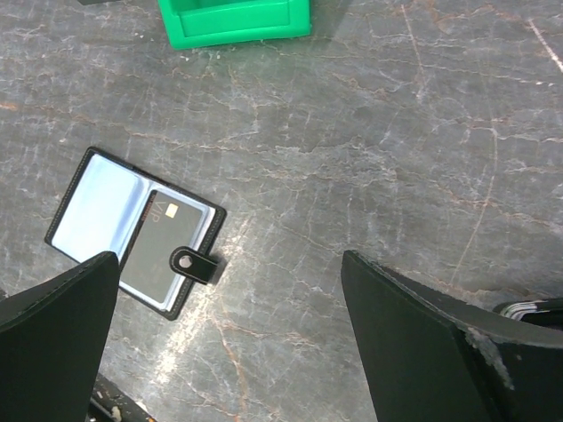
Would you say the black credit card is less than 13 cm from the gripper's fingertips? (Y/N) N
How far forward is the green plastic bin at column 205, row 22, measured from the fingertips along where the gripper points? roughly 23.9 cm
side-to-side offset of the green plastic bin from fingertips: left: 2.2 cm
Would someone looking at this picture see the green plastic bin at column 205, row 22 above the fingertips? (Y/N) Y
